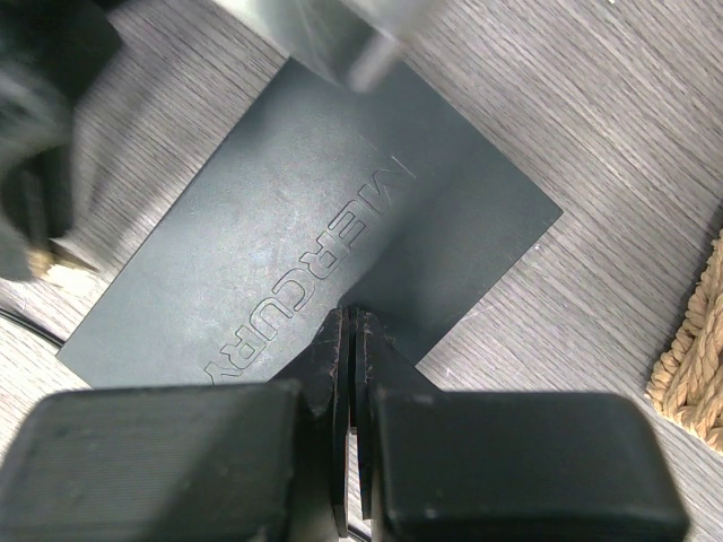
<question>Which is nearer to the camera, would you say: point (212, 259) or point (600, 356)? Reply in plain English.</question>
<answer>Of point (212, 259) and point (600, 356), the one in front from the camera's view is point (212, 259).</answer>
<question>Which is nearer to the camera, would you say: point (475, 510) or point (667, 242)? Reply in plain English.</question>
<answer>Of point (475, 510) and point (667, 242), the one in front from the camera's view is point (475, 510).</answer>
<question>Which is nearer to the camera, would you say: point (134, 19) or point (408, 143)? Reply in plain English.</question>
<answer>Of point (134, 19) and point (408, 143), the one in front from the camera's view is point (408, 143).</answer>
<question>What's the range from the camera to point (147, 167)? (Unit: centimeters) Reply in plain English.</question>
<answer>The depth at point (147, 167) is 17.1 centimetres.</answer>
